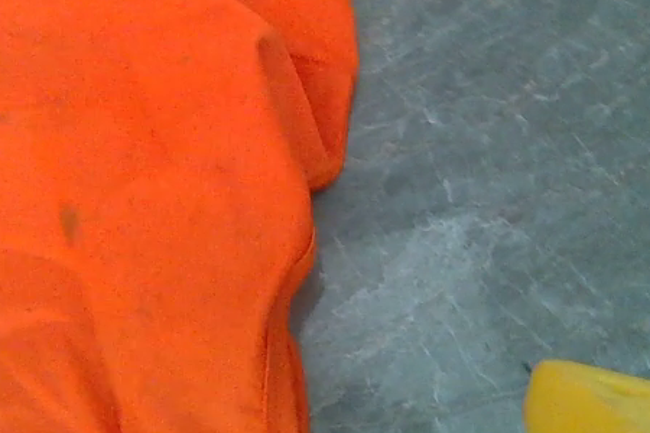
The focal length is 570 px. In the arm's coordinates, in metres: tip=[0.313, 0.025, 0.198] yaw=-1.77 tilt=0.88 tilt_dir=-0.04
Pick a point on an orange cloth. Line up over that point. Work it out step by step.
Orange cloth: pixel (62, 123)
Going straight down, the gripper lands at: (327, 409)
Gap right in the image ≈ -0.148 m
Gap up in the image ≈ 0.158 m
Image right, in the arm's axes = (cos(yaw), sin(yaw)) = (cos(-1.77), sin(-1.77)) = (-0.198, -0.980)
Image up, in the arm's axes = (-sin(yaw), cos(yaw)) = (0.980, -0.198)
Move = gap right * image right + gap up * image up = -0.148 * (-0.198, -0.980) + 0.158 * (0.980, -0.198) = (0.184, 0.114) m
Goal = tip + move = (0.313, 0.025) + (0.184, 0.114) = (0.497, 0.139) m
Length of the move = sqrt(0.184^2 + 0.114^2) = 0.216 m
Lined up before moving (within 0.02 m)? 0.216 >= 0.02, so no
